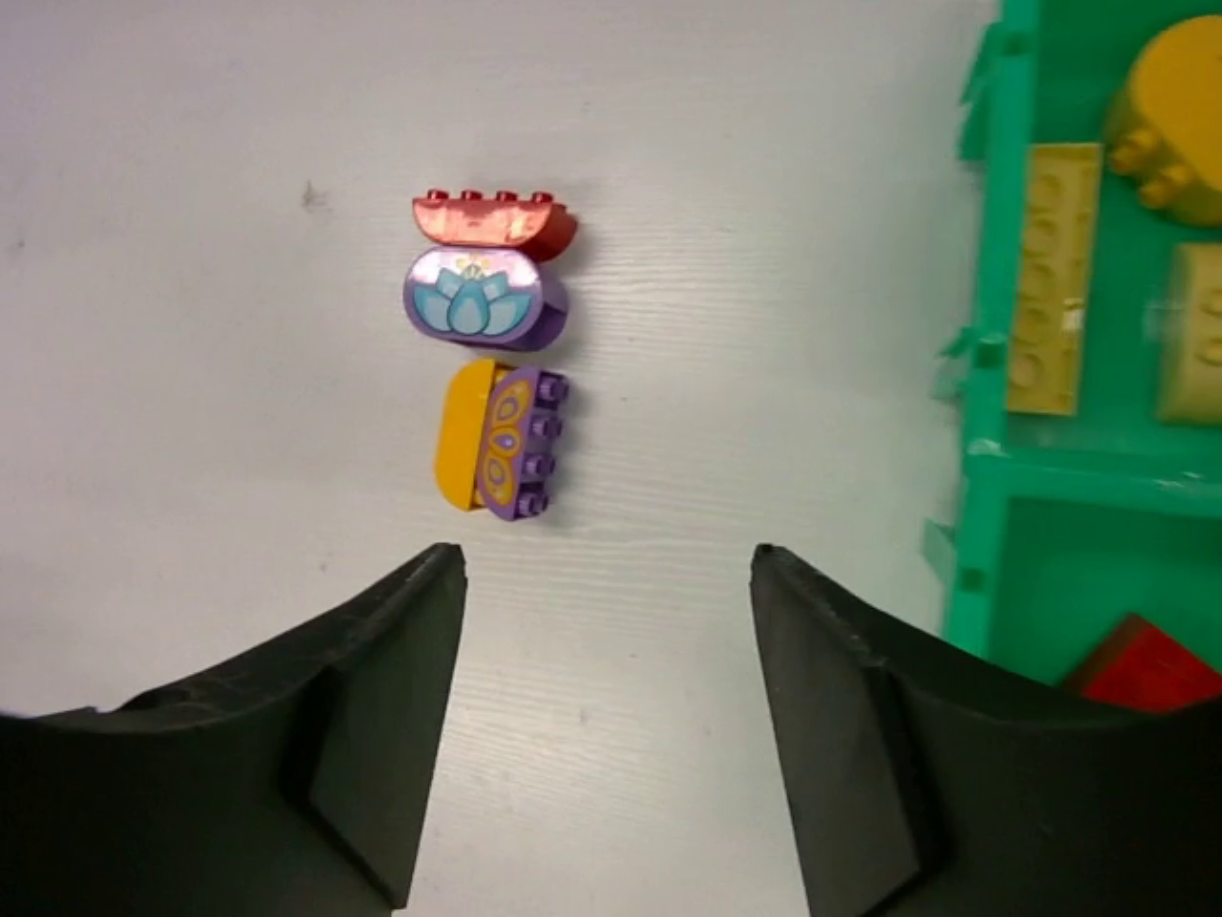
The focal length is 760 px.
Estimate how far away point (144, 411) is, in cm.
39.1
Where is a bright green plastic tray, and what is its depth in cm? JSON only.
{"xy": [1089, 524], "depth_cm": 26.7}
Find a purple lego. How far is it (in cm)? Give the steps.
Pixel: (482, 297)
Edges: (405, 290), (565, 304)
Apparent span = √((565 − 405)² + (304 − 290)²) = 161 px
Real span ≈ 6.7 cm
Distance = focal length × real span ÷ apparent span = 760 × 6.7 ÷ 161 = 31.6 cm
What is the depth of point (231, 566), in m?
0.375
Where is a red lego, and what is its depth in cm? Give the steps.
Pixel: (537, 228)
Edges: (416, 223), (575, 227)
Apparent span = √((575 − 416)² + (227 − 223)²) = 159 px
Real span ≈ 6.6 cm
Distance = focal length × real span ÷ apparent span = 760 × 6.6 ÷ 159 = 31.5 cm
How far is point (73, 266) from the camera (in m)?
0.404
